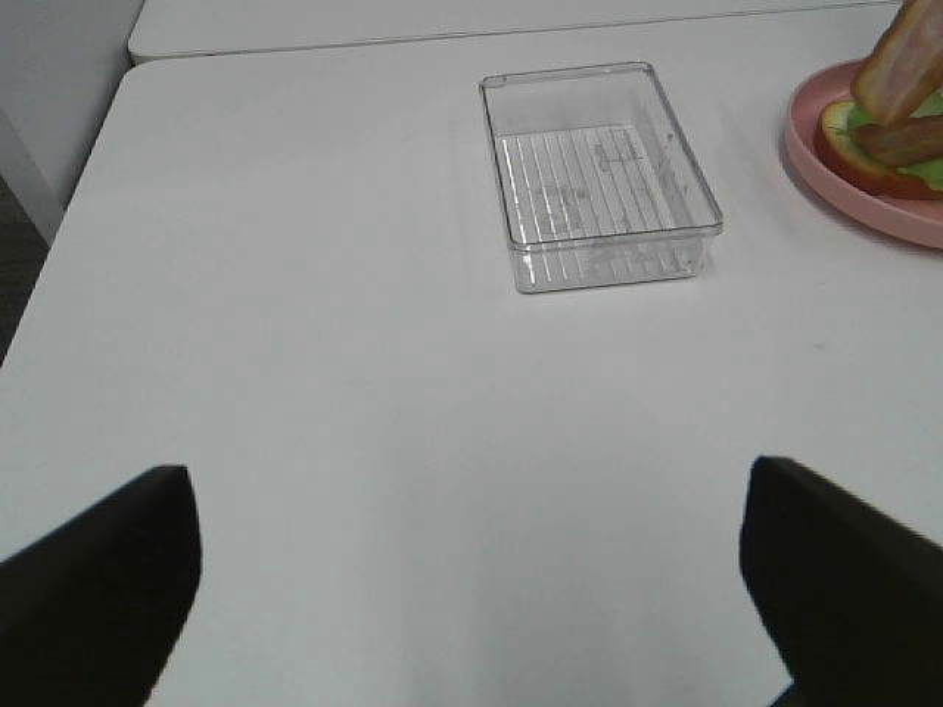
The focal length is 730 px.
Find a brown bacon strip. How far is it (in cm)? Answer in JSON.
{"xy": [911, 143], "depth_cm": 50.3}
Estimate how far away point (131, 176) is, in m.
0.573
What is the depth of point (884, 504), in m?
0.378
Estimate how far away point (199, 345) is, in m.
0.461
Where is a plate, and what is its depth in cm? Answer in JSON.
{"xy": [915, 221], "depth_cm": 47.5}
